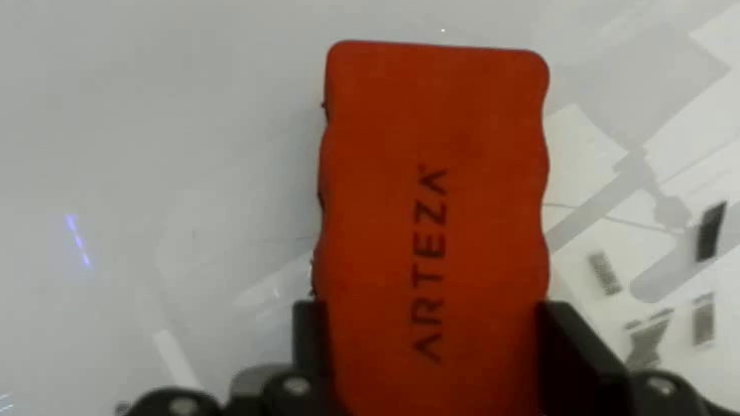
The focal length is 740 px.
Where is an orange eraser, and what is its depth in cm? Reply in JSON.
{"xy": [429, 276], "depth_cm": 16.4}
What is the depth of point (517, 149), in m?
0.171
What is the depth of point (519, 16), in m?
0.227
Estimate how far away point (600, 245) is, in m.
0.212
